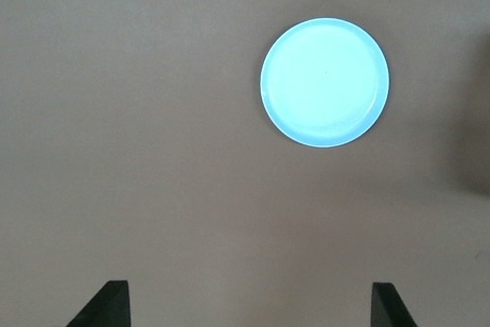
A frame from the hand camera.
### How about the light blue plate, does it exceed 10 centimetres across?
Yes

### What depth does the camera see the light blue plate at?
60.5 centimetres

